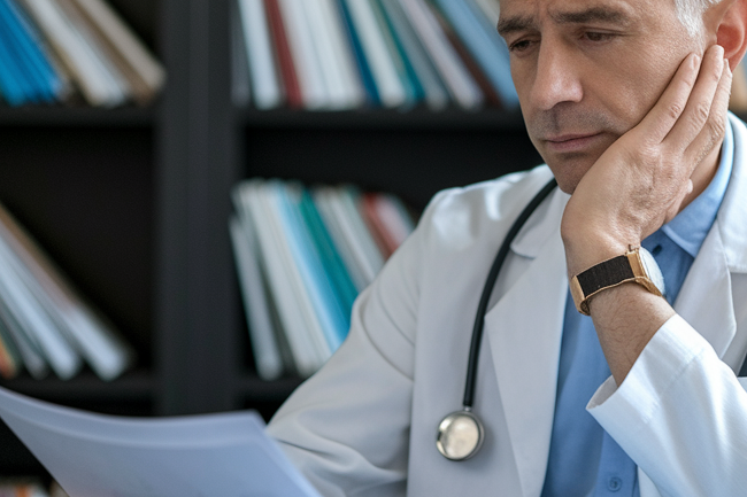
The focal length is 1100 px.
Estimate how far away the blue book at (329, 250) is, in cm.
209.0
